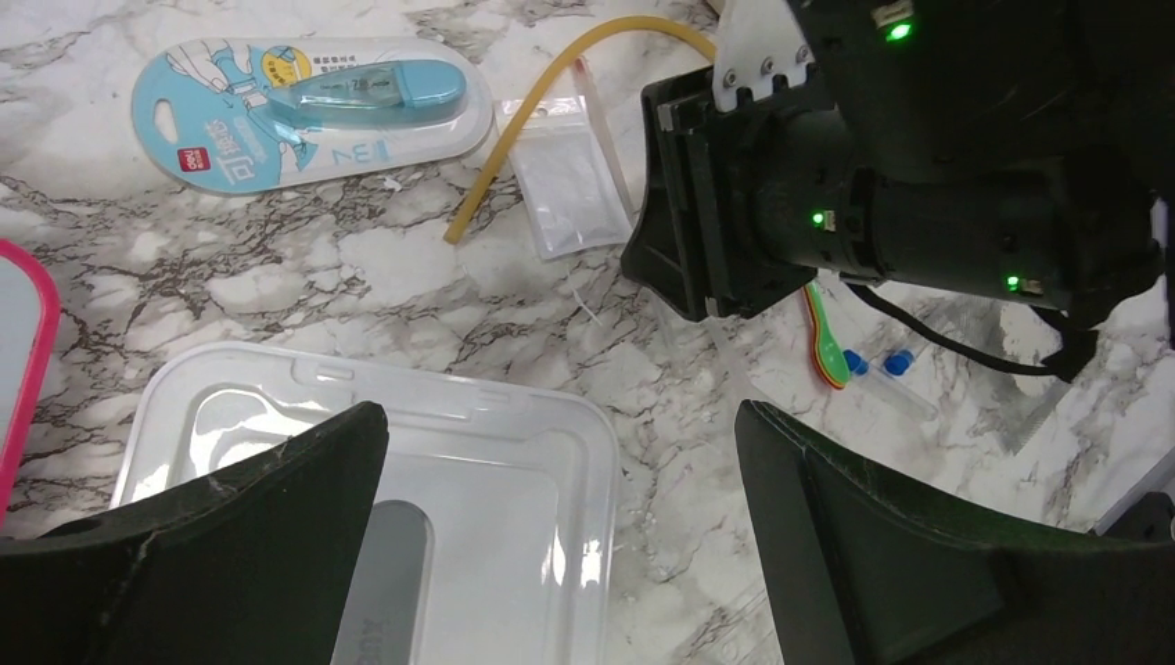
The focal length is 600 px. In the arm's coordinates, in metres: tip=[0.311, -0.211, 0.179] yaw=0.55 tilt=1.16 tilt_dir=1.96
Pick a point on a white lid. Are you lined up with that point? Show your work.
White lid: pixel (503, 457)
Going straight down, the gripper lands at: (464, 456)
Offset right in the image ≈ 0.019 m
Offset up in the image ≈ 0.000 m
Image right, in the arm's axes = (cos(yaw), sin(yaw)) = (cos(0.55), sin(0.55)) = (0.853, 0.523)
Image up, in the arm's axes = (-sin(yaw), cos(yaw)) = (-0.523, 0.853)
Move = offset right × image right + offset up × image up = 0.019 × (0.853, 0.523) + 0.000 × (-0.523, 0.853) = (0.016, 0.010) m
Target = tip + move = (0.311, -0.211) + (0.016, 0.010) = (0.327, -0.201) m
Distance to move = √(0.016² + 0.010²) = 0.019 m
Lined up (within 0.02 m)? 0.019 < 0.02, so yes
